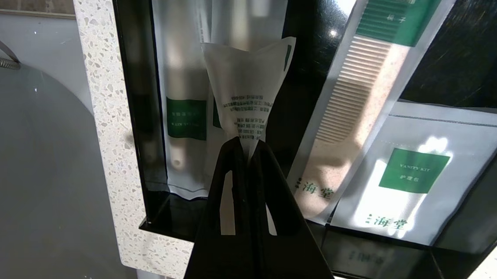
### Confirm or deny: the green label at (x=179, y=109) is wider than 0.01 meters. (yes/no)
Yes

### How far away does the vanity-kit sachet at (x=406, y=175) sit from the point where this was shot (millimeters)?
170 millimeters

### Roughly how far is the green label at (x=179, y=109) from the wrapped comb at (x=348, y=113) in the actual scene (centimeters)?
10.2 centimeters

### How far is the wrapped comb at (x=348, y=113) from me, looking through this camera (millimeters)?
162 millimeters

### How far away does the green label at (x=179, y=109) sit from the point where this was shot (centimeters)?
18.3 centimeters

